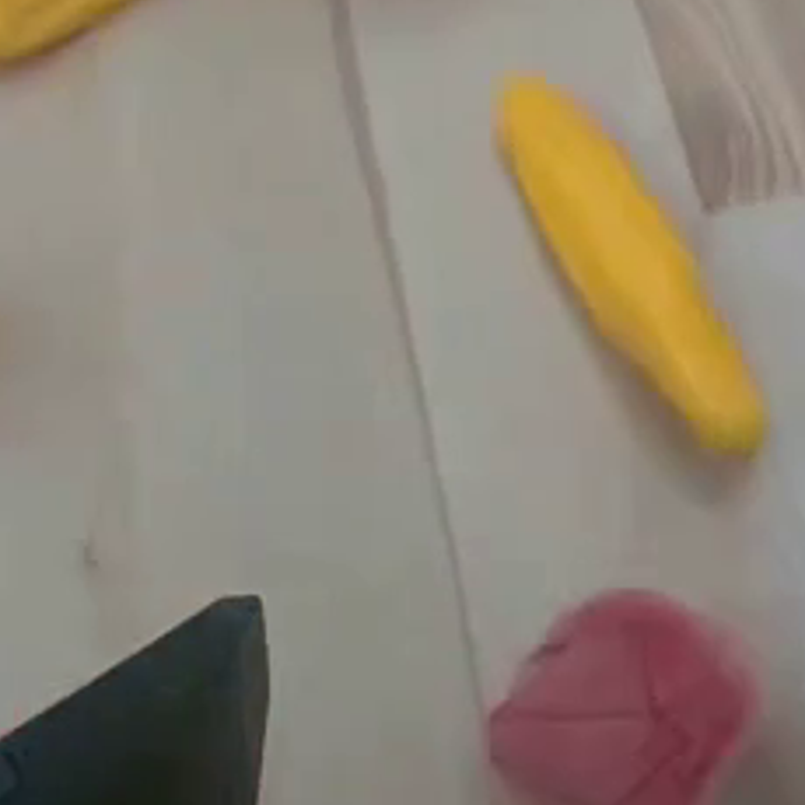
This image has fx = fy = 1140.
<question>If the robot picked up the yellow pepper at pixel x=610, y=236 and carried it over to the pink ball-shaped toy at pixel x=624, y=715, would it move up or down in the image?</question>
<answer>down</answer>
<question>Is the yellow pepper over 30 mm across?</question>
<answer>no</answer>
